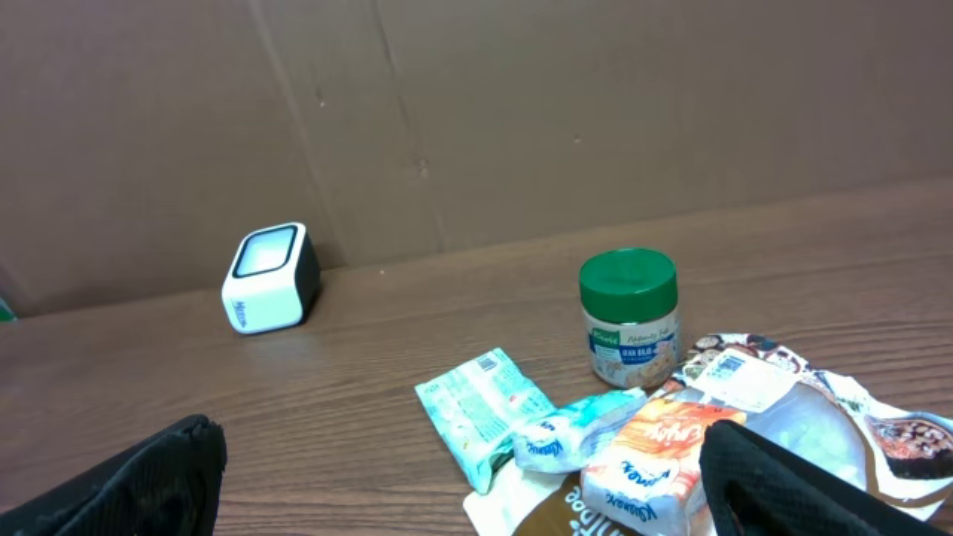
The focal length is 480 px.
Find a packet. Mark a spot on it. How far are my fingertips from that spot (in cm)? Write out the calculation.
Where the fingertips would meet: pixel (471, 443), depth ~ 9.5 cm
Packet: pixel (481, 399), depth ~ 34.6 cm
Ahead = object depth - fingertip depth = 34.6 - 9.5 = 25.1 cm
Right of the fingertips ~ 0.7 cm
Down from the fingertips ~ 6.1 cm
Straight-line distance = sqrt(ahead**2 + right**2 + down**2) = sqrt(25.1**2 + 0.7**2 + 6.1**2) = 25.8 cm
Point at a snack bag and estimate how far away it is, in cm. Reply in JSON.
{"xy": [644, 490], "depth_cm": 20.6}
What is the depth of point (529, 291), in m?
0.509
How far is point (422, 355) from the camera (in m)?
0.449
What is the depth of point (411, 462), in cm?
33.5
